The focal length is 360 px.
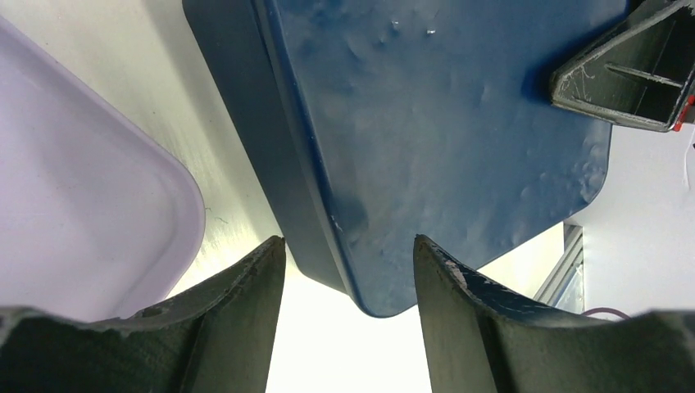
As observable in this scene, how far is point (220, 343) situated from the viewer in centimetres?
7.4

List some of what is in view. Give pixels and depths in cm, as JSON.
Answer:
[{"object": "tray", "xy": [90, 172], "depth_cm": 13.9}]

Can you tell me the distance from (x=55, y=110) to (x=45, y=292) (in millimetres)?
69

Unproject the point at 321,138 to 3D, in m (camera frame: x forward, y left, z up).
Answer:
(0.128, 0.011, 0.021)

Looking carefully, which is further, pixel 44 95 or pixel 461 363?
pixel 44 95

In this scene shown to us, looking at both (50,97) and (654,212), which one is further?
(654,212)

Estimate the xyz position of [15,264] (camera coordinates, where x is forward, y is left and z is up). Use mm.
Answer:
(127, 123, -24)

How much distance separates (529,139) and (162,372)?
19.4 centimetres

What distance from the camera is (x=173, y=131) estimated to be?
0.527 feet

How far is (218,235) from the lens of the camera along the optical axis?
0.180 m

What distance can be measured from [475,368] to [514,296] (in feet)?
0.067

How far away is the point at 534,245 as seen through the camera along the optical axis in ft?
1.582

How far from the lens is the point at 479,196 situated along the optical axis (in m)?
0.186

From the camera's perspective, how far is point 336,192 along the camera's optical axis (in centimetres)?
13.8

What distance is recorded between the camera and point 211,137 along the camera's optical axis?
0.173 meters

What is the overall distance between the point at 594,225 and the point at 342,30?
67.1 cm

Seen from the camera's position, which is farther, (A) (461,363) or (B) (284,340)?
(B) (284,340)

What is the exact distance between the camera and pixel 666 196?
0.529 m
